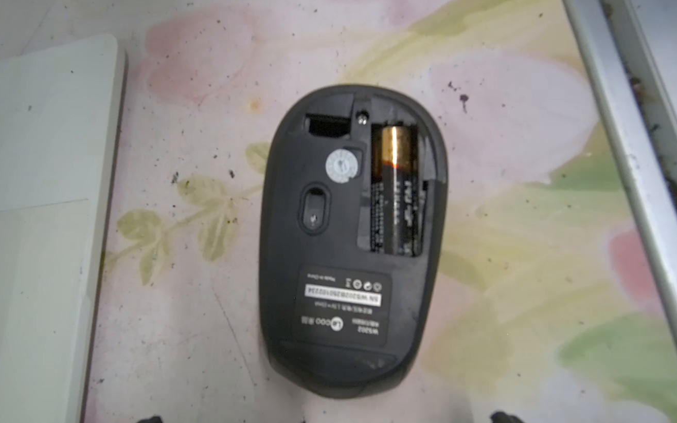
Compute the norm of the vector from point (x=142, y=172) to point (x=300, y=53).
[a] 0.091 m
[b] 0.186 m
[c] 0.045 m
[d] 0.022 m

a

Point (x=448, y=46) is less than 0.08 m from camera, true?
[a] No
[b] Yes

a

What is the distance between point (x=176, y=251) and point (x=448, y=46), measured point to point?
[a] 0.143 m
[b] 0.066 m

a

